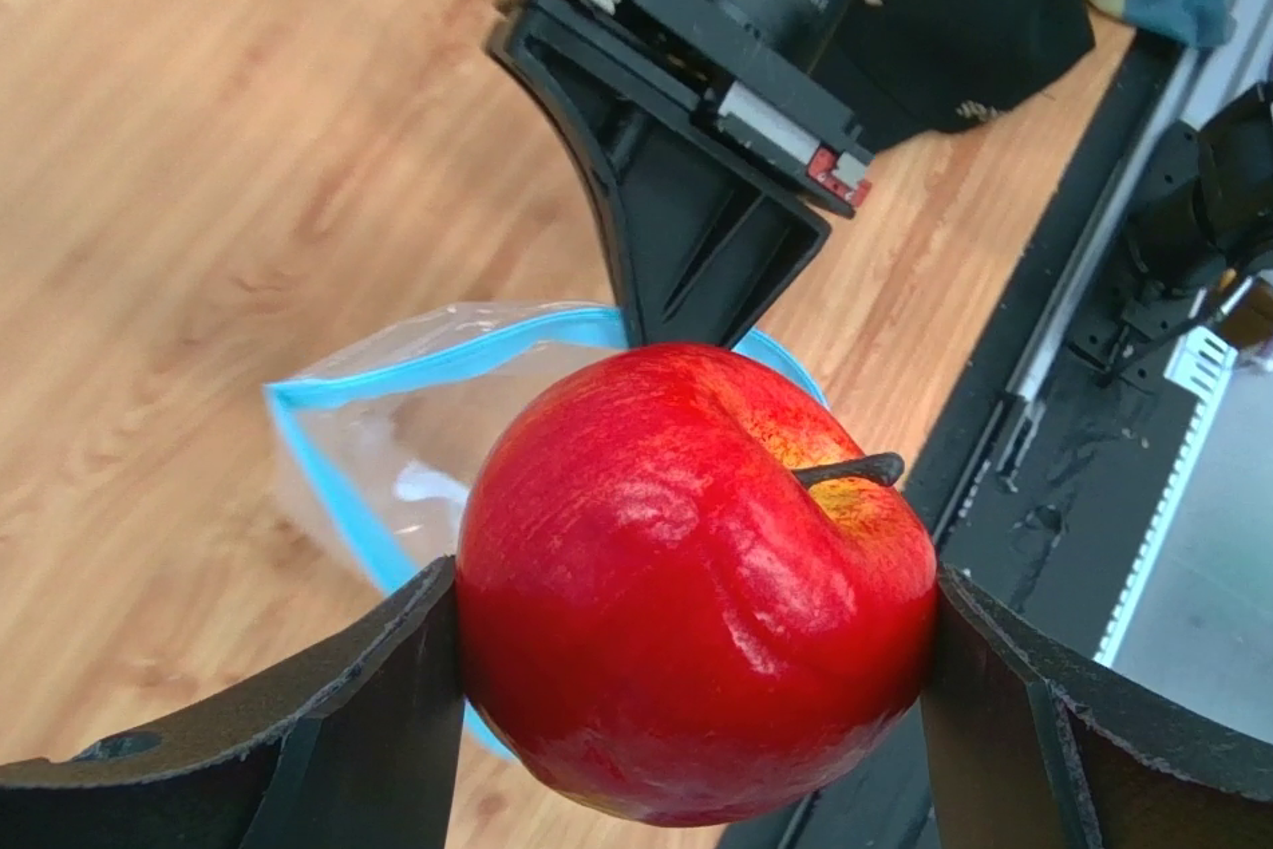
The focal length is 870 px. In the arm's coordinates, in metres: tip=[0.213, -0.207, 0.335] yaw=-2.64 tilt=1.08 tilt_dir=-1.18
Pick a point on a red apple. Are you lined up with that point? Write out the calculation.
Red apple: at (696, 595)
Spot straight below the gripper: (701, 589)
Offset right in the picture ~ -0.009 m
Offset up in the picture ~ -0.003 m
Picture right, in the arm's axes = (cos(yaw), sin(yaw)) = (cos(-2.64), sin(-2.64)) = (-0.877, -0.481)
Picture up, in the arm's axes = (-sin(yaw), cos(yaw)) = (0.481, -0.877)
Move = offset right * picture right + offset up * picture up = -0.009 * (-0.877, -0.481) + (-0.003) * (0.481, -0.877) = (0.006, 0.007) m
Target = tip + move = (0.213, -0.207) + (0.006, 0.007) = (0.219, -0.200) m
Distance to move = sqrt(0.006**2 + 0.007**2) = 0.009 m
Lined up (within 0.02 m)? 0.009 < 0.02, so yes
